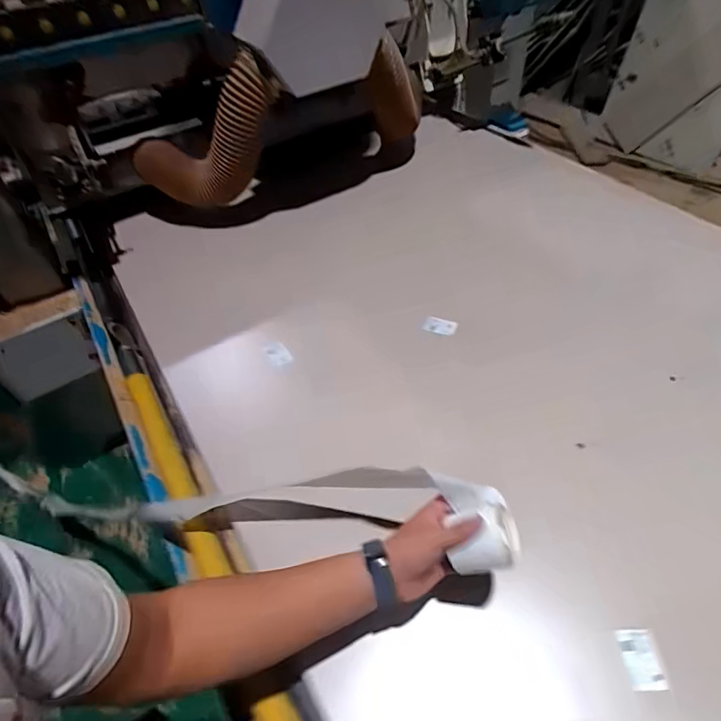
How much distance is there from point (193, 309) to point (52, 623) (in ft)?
3.90

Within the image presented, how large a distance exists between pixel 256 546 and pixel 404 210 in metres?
0.93

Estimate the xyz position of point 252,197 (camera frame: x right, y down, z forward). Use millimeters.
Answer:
(-308, -464, 1311)

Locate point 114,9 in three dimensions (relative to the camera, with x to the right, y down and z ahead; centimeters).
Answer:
(-49.5, -70.6, 92.8)

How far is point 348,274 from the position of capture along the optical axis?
1331 mm

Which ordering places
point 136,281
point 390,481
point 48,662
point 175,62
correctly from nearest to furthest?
1. point 48,662
2. point 390,481
3. point 175,62
4. point 136,281

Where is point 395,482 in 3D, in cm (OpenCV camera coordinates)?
(4.4, 15.2, 57.6)

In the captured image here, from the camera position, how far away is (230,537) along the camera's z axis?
690mm

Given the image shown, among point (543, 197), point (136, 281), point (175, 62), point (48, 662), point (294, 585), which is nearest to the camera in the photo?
point (48, 662)

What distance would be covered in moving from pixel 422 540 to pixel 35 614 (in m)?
0.34

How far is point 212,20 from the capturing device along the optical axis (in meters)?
0.97

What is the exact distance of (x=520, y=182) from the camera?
3.968 feet

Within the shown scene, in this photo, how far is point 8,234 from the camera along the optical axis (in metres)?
1.29

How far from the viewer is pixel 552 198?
45.90 inches

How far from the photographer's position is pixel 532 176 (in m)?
1.21

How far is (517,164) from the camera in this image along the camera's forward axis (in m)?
1.24

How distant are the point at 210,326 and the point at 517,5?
1.42 metres

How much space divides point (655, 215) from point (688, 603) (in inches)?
34.45

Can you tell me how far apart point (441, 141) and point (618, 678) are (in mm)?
1427

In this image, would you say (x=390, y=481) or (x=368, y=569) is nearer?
(x=368, y=569)

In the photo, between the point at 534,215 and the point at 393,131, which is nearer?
the point at 534,215

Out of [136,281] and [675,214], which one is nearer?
[675,214]

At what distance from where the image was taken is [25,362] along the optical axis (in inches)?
51.39
